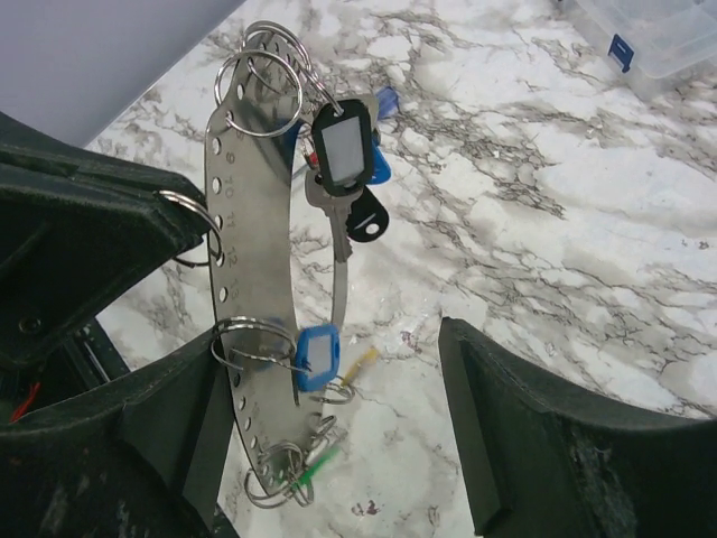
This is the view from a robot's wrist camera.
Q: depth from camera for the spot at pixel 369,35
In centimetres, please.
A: 53.5
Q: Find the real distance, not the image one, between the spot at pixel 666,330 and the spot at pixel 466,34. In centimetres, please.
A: 37.2
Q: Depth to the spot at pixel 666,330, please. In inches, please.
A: 12.8
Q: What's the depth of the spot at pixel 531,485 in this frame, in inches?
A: 2.9
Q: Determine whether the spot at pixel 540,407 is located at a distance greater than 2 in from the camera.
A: Yes.
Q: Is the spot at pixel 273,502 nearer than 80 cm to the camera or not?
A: Yes.
